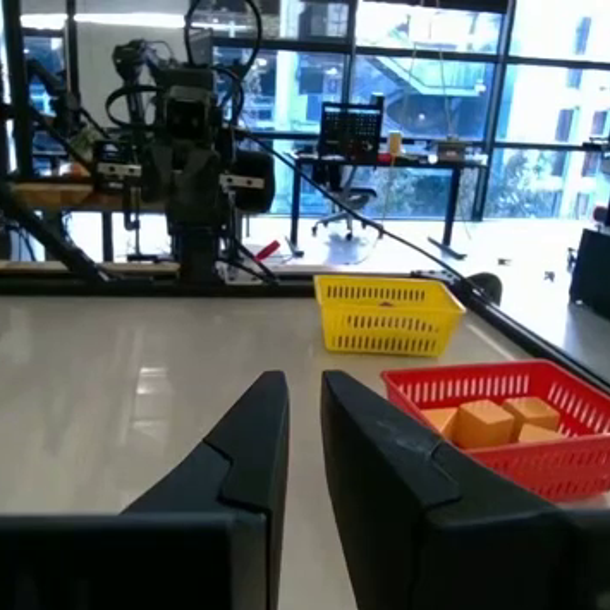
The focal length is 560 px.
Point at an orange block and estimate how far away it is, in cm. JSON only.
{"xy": [485, 421], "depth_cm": 40.0}
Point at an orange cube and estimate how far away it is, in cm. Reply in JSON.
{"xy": [447, 414], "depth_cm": 41.3}
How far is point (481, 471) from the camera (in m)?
0.068
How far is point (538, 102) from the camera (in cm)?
433.7
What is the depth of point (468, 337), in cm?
65.1
